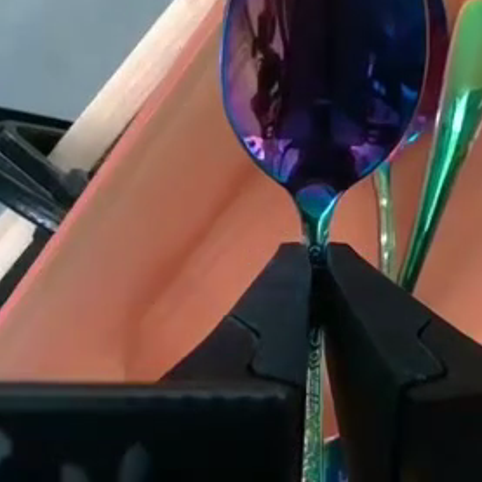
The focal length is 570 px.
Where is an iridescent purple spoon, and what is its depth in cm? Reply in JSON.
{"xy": [329, 30], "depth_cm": 9.5}
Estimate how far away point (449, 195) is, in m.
0.157
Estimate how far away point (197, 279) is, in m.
0.176
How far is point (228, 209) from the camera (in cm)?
17.2
